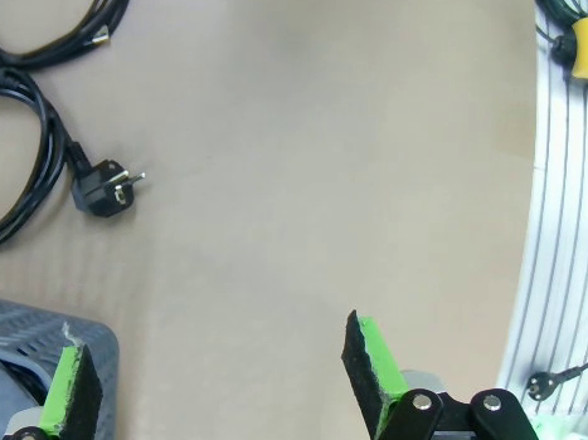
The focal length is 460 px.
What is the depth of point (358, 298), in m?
0.317
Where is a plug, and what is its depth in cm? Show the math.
Pixel: (102, 190)
Edges: (83, 211), (107, 160)
Apparent span = sqrt((107 - 83)**2 + (211 - 160)**2) = 56 px
True span ~ 4.0 cm
Depth = focal length * true span / apparent span = 460 * 4.0 / 56 = 32.9 cm
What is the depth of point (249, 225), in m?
0.323
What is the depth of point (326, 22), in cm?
31.6
